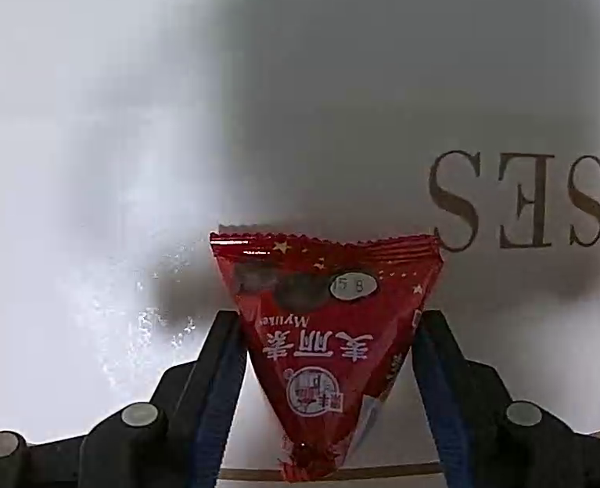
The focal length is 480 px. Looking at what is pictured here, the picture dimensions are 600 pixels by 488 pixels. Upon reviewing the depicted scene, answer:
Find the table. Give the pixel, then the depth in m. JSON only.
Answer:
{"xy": [71, 57], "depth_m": 0.108}

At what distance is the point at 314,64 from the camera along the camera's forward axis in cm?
11.1

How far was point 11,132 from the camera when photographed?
0.11 meters

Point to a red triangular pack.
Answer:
(321, 331)

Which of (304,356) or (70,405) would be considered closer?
(304,356)

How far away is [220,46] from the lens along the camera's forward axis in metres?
0.11

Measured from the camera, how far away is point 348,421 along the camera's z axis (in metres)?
0.10

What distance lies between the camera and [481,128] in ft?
0.38

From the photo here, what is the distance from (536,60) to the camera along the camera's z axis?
111 mm

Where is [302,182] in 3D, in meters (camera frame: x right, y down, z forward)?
(0.001, -0.015, 0.117)

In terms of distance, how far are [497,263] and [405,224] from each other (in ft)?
0.10

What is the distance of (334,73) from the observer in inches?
4.40

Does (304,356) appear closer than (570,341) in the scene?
Yes

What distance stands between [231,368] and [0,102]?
0.307 feet

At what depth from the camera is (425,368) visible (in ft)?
0.34

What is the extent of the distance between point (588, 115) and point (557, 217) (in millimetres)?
31

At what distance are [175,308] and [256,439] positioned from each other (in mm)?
44

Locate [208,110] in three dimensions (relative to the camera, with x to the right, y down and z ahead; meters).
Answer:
(-0.023, -0.032, 0.112)
